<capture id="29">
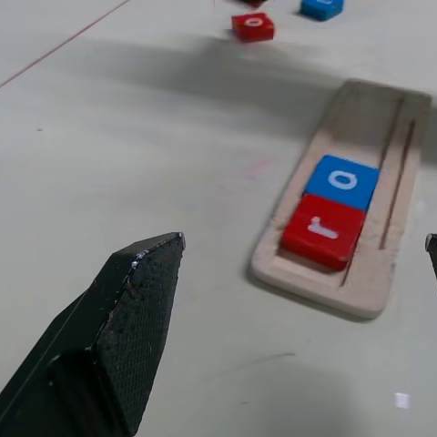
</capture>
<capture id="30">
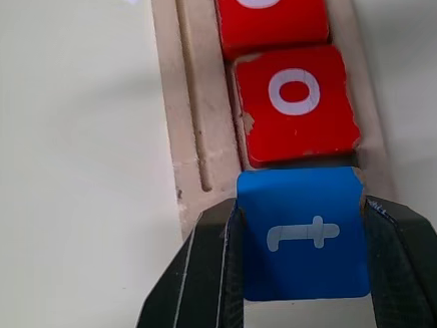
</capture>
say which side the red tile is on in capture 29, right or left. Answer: Right
